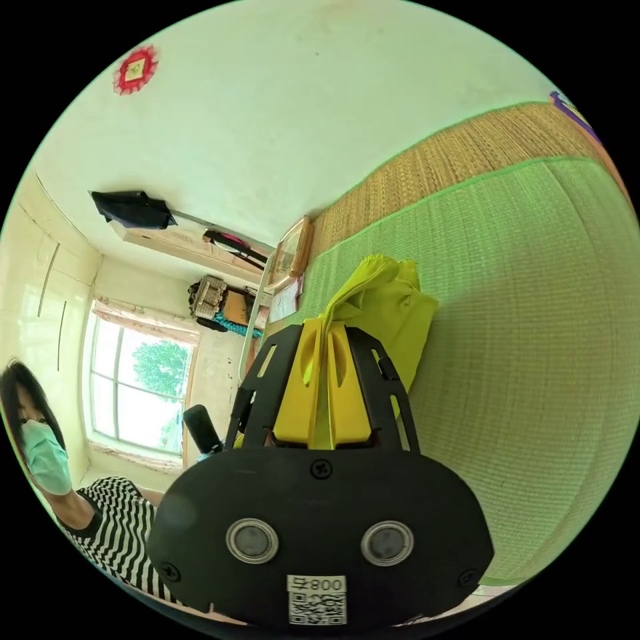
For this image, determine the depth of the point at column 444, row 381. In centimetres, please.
24 cm
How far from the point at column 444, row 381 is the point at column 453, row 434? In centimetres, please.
8 cm
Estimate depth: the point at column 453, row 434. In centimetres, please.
20 cm
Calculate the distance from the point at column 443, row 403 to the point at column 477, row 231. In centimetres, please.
30 cm
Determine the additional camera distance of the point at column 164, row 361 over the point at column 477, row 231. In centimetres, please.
211 cm
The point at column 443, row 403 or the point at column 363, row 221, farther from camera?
The point at column 363, row 221
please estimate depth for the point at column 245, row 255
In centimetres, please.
122 cm
